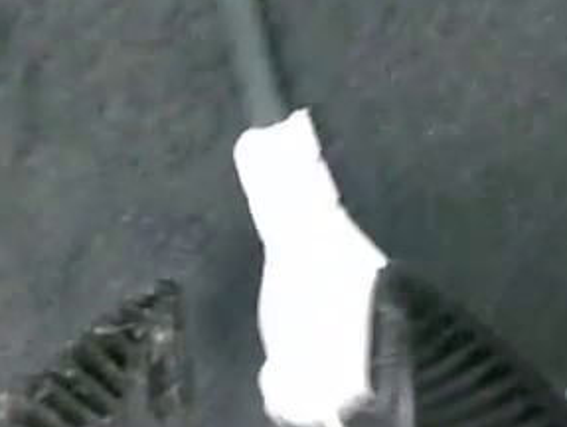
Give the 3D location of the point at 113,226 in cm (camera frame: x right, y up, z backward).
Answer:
(-2.3, -0.2, -12.2)

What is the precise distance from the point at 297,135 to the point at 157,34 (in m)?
0.02

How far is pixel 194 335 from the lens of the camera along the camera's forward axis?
129mm

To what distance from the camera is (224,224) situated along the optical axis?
123mm

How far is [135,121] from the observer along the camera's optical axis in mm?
116

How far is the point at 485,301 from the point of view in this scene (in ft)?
0.43

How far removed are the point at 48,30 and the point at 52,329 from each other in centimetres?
4.3

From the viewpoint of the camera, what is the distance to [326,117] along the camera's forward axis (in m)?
0.12

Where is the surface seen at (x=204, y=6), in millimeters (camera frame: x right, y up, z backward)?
(-10, 26, -111)

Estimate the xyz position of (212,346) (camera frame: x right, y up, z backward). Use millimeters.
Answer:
(-10, -19, -130)

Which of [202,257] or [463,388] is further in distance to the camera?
[202,257]

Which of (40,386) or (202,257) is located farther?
(202,257)

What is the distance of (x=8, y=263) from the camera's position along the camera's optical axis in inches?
4.86

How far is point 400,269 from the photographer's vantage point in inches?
4.99

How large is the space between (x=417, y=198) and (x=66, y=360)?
0.05 m

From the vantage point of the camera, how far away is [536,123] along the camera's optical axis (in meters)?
0.12

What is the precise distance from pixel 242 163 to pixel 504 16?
39 mm

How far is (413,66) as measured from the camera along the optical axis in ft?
0.38
